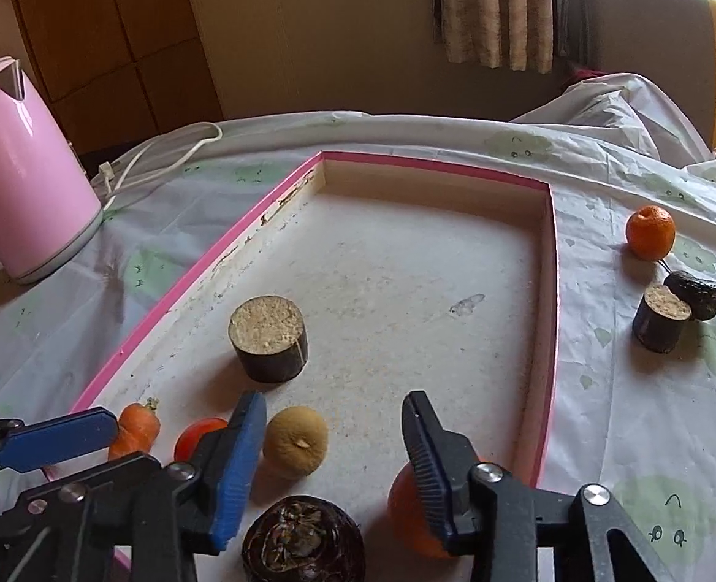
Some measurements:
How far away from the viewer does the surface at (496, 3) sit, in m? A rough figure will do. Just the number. 0.71
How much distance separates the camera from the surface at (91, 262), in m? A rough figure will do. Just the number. 0.29
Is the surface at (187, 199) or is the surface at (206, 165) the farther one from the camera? surface at (206, 165)
